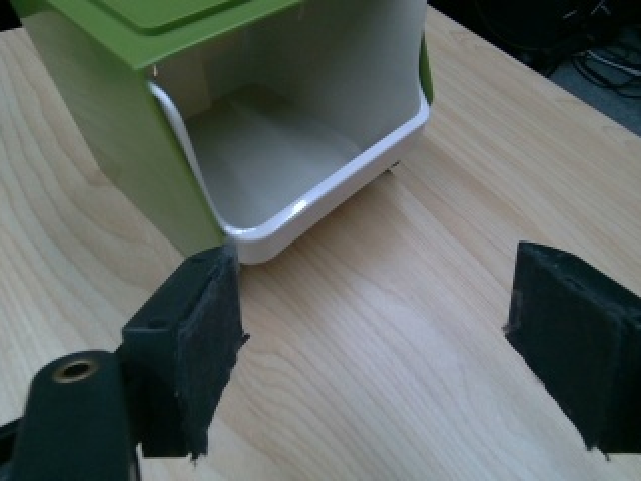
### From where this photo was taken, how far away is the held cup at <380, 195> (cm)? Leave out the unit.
Not in frame

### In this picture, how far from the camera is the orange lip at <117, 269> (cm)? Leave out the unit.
Orange lip not found

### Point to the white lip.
<329, 189>

